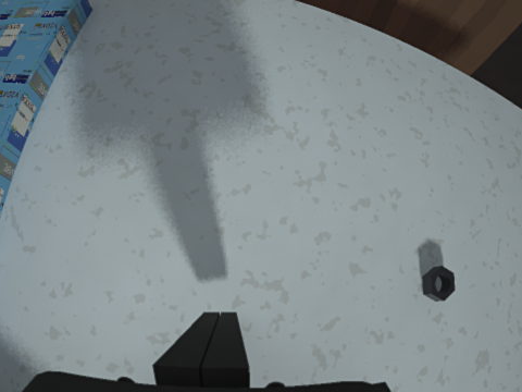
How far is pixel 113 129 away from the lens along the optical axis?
0.160 m

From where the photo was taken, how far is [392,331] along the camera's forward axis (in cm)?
14.6

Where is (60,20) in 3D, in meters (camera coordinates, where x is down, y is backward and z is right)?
(-0.107, -0.153, -0.120)

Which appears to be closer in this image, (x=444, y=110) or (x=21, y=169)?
(x=21, y=169)

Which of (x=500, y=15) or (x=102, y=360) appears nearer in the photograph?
(x=102, y=360)

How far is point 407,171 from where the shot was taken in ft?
0.564

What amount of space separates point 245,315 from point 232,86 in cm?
11.9

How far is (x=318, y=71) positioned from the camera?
18.4 cm

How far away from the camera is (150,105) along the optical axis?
166 millimetres

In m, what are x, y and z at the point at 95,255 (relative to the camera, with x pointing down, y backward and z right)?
(0.028, -0.141, -0.079)

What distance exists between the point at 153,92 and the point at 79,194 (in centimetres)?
6.8

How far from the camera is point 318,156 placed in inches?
6.61

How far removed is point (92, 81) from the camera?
167 millimetres

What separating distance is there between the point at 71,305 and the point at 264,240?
0.099 metres

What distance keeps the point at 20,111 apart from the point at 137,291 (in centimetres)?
11.6

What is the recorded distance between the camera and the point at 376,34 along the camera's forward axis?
201 mm

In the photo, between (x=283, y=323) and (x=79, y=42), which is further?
(x=79, y=42)
